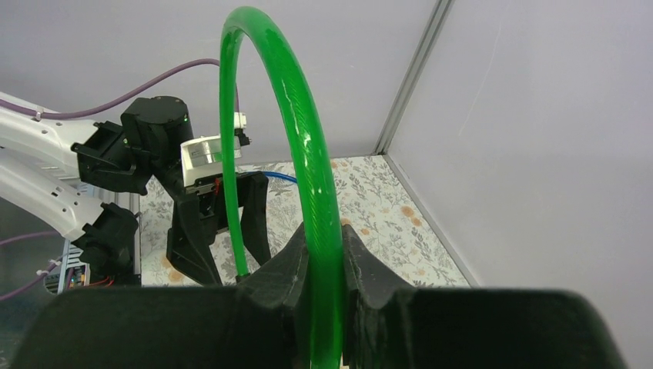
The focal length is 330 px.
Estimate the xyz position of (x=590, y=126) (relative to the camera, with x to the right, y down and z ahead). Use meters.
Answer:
(0.451, -0.107, 0.570)

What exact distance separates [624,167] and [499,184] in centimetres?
23.2

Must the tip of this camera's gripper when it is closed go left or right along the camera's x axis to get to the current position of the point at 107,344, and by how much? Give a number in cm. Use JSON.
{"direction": "left", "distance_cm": 2.0}

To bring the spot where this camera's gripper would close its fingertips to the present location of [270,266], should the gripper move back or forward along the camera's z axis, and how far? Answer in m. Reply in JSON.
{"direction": "back", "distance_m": 0.056}

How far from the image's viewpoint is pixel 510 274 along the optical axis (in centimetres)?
74.0

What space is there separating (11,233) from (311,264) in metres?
0.807

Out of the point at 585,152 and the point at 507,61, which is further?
the point at 507,61

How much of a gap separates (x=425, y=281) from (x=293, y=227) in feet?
1.115

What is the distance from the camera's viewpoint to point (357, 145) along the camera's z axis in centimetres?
109.9

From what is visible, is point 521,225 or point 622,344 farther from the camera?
point 521,225

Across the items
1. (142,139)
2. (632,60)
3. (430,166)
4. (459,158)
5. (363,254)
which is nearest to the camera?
(363,254)

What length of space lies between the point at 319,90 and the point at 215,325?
895 millimetres

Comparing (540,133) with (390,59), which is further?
(390,59)

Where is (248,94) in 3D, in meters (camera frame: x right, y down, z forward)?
(-0.201, -0.231, 0.822)

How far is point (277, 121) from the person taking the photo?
0.912 m

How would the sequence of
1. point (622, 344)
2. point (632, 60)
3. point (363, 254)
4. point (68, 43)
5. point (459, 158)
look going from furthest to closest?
point (459, 158), point (68, 43), point (622, 344), point (632, 60), point (363, 254)

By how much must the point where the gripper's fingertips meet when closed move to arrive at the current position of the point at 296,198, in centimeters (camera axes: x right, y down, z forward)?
(-8.5, 0.9, 72.4)

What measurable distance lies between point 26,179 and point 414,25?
2.777 feet

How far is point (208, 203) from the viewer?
0.383 metres

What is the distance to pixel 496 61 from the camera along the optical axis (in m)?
0.715

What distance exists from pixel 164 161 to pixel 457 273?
71.7 cm

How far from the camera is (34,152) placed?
40.5 centimetres

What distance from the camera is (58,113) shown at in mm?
408

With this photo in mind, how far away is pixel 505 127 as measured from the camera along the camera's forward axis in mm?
715

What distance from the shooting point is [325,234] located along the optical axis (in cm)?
10.2

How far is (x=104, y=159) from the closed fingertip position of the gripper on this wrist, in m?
0.369

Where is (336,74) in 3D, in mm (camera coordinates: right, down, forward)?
(19, -298, 867)
